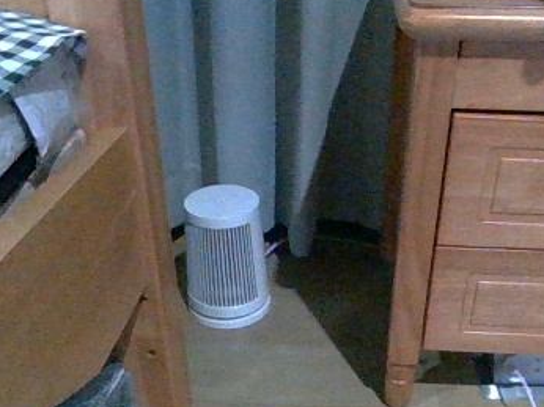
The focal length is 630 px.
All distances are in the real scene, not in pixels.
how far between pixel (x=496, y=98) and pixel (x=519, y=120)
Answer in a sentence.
The segment joining pixel (x=496, y=98) and pixel (x=519, y=120) has a length of 34 mm.
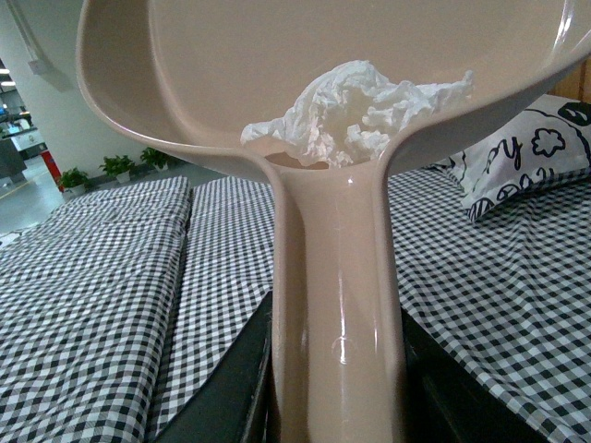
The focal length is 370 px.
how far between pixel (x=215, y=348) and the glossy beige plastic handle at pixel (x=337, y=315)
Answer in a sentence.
The segment joining pixel (x=215, y=348) and the glossy beige plastic handle at pixel (x=337, y=315) has a length of 584 mm.
